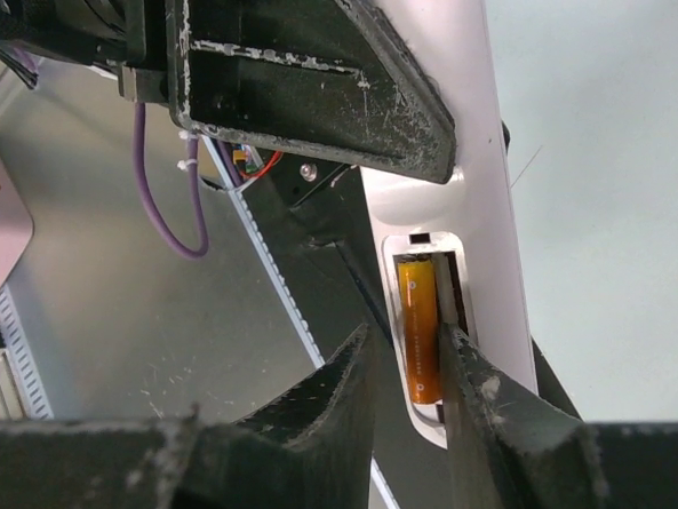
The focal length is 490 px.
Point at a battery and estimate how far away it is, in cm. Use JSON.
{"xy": [417, 271], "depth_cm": 14.1}
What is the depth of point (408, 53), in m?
0.122
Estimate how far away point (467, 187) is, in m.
0.129
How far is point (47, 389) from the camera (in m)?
0.539
